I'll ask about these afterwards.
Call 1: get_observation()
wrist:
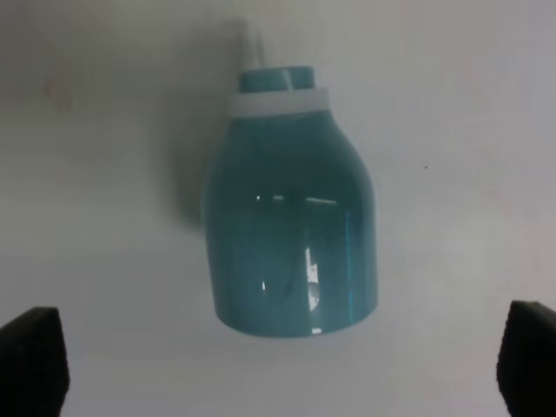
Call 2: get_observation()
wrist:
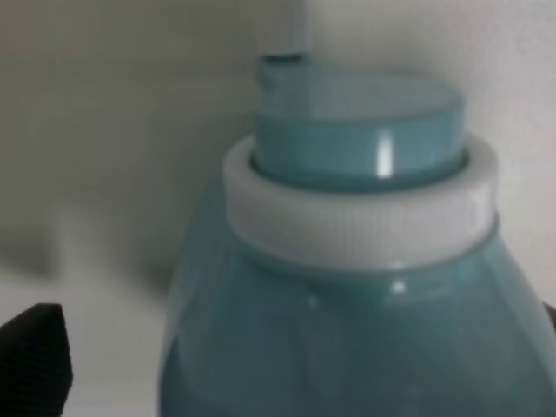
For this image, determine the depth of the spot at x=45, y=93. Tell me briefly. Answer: The spot at x=45, y=93 is at a depth of 121 mm.
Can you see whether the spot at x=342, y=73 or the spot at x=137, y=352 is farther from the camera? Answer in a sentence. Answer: Measured from the camera, the farther of the spot at x=342, y=73 and the spot at x=137, y=352 is the spot at x=137, y=352.
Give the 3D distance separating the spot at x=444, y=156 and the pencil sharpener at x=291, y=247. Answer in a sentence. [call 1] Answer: In the real scene, the spot at x=444, y=156 and the pencil sharpener at x=291, y=247 are separated by 118 mm, point to point.
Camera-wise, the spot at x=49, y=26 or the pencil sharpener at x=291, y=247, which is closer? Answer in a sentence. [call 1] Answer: Comparing the spot at x=49, y=26 and the pencil sharpener at x=291, y=247, the smaller distance from the camera belongs to the pencil sharpener at x=291, y=247.
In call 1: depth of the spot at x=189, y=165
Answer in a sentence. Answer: In camera coordinates, the spot at x=189, y=165 has a depth of 243 mm.
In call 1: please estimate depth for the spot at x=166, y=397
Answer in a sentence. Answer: From where the picture was taken, the spot at x=166, y=397 is about 264 mm away.
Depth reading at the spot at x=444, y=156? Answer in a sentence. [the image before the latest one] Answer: From the lens, the spot at x=444, y=156 is about 242 mm away.
